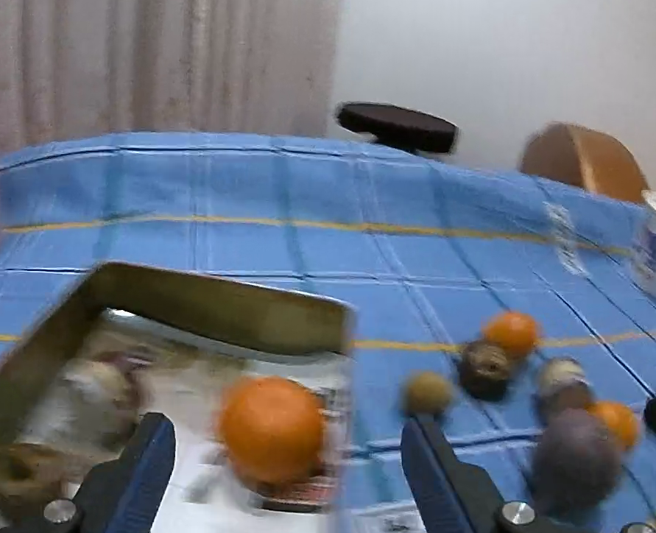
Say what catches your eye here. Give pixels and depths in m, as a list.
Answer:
- open tin tray (207, 306): 0.238 m
- blue checked cloth (207, 181): 0.394 m
- cut brown fruit (27, 472): 0.132 m

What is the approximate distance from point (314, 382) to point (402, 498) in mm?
79

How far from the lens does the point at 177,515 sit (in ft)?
0.506

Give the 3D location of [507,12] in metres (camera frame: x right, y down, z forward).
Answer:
(1.017, -1.413, 2.088)

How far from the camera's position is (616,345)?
12.42 inches

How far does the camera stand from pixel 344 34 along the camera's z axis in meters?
2.428

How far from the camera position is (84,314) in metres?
0.225

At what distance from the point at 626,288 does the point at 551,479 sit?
1.146 feet

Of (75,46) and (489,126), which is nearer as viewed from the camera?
(75,46)

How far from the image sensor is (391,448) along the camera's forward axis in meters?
0.206

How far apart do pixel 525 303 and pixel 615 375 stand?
0.323ft

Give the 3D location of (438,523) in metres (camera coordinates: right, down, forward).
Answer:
(0.025, 0.053, 0.083)

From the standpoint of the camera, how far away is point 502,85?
2.290 metres

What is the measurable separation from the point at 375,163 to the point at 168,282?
263mm

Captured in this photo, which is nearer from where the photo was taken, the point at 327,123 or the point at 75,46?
the point at 75,46

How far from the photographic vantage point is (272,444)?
15.9 centimetres

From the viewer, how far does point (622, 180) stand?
1.221 m

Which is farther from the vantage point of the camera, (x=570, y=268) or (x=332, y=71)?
(x=332, y=71)
